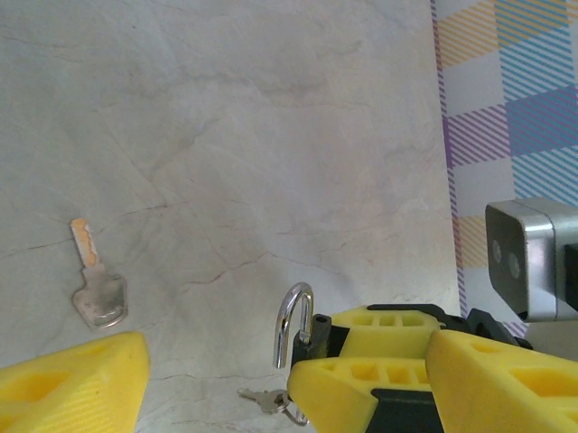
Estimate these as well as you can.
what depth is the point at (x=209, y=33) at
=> 0.228 m
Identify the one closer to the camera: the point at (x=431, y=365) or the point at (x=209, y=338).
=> The point at (x=431, y=365)
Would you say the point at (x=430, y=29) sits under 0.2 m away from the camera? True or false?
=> False
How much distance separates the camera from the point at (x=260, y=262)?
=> 0.244 m
